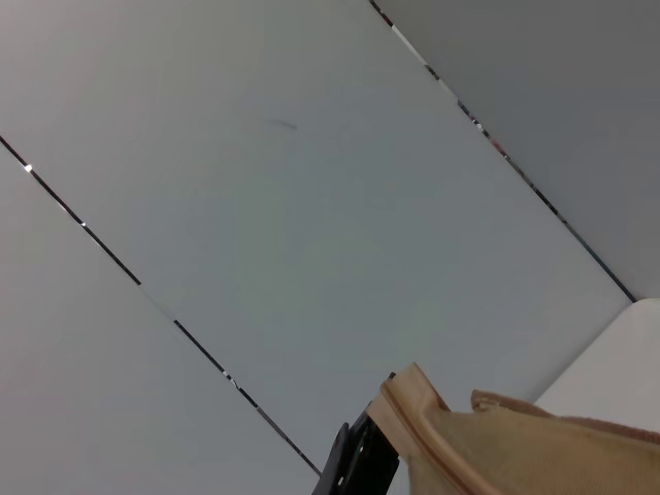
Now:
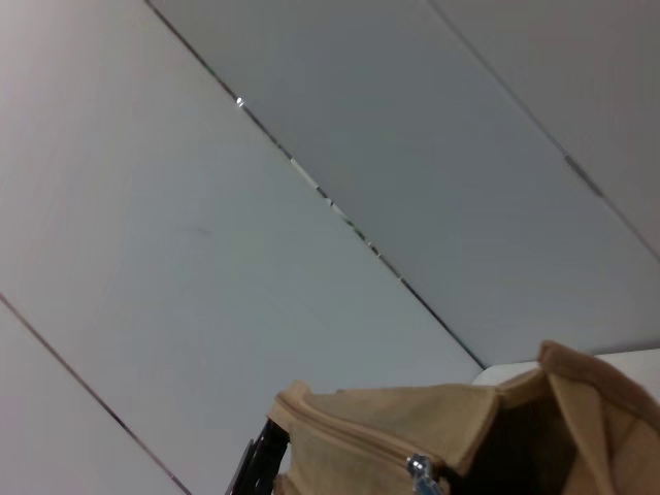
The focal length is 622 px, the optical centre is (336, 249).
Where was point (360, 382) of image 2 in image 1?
[474, 311]
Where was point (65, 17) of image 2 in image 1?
out of view
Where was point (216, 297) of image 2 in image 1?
[301, 205]
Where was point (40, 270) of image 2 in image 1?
[99, 169]
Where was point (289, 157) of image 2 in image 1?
[390, 24]
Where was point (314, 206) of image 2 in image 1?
[423, 91]
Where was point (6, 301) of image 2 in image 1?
[63, 205]
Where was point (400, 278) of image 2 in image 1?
[531, 185]
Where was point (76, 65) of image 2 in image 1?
out of view
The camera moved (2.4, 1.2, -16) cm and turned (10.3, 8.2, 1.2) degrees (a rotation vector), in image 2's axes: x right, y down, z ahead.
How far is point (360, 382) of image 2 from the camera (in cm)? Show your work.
Match in image 1: (474, 311)
Lens distortion: small
Corrected for the turn = (474, 311) rotated by (-10.3, -8.2, -1.2) degrees = (388, 423)
Parallax in y = 423 − 382 = 41 px
Pixels from centre = 423 − 249 = 174 px
Depth = (focal length × move down − pixels from centre × move ahead) / parallax = (622 × 1.2 − 174 × (-16)) / 41 = (746.4 − (-2784)) / 41 = 3530.4 / 41 = 86.1 cm
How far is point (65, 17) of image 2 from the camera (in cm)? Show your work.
Match in image 1: out of view, so can't triangulate
Depth by eye ≈ 85.3 cm
